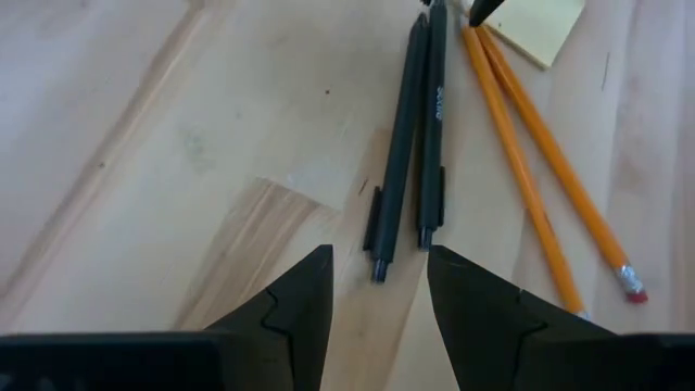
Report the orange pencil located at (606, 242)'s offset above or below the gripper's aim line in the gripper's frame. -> Down by 2.7cm.
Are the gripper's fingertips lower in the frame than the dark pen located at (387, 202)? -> Yes.
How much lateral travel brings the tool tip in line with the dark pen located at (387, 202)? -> Right by 0.6cm.
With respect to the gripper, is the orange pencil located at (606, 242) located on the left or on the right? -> Right.
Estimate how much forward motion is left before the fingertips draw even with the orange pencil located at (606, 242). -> 6.4cm.
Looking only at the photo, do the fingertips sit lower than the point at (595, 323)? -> No.
